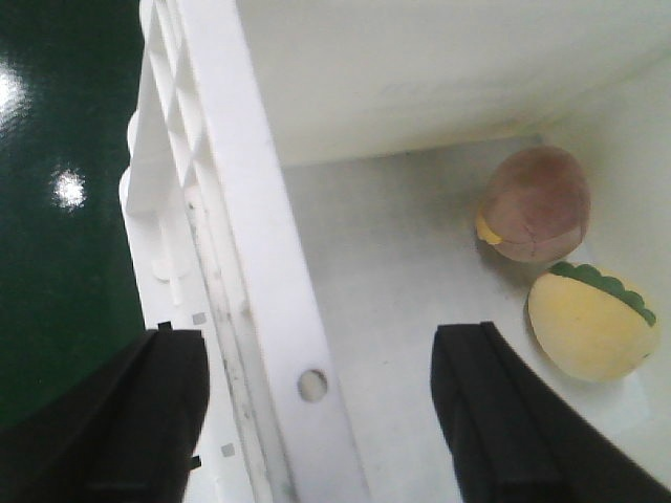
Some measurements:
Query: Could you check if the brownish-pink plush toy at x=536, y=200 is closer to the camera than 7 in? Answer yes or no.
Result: No
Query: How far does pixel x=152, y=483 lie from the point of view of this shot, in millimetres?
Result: 71 mm
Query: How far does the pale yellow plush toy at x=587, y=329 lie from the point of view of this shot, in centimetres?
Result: 34.4 cm
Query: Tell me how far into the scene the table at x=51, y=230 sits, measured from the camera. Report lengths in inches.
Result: 14.0 in
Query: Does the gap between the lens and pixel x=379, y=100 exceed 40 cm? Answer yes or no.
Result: No
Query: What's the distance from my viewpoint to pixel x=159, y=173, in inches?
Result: 11.2 in
